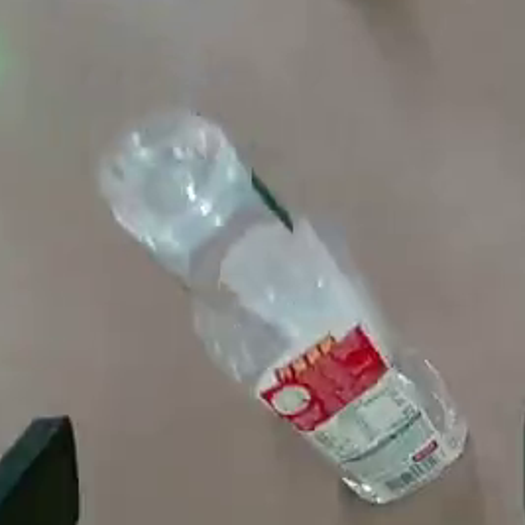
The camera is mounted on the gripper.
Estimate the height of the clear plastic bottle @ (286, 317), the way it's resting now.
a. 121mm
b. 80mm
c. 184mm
c
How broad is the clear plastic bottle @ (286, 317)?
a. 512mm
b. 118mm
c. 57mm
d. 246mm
c
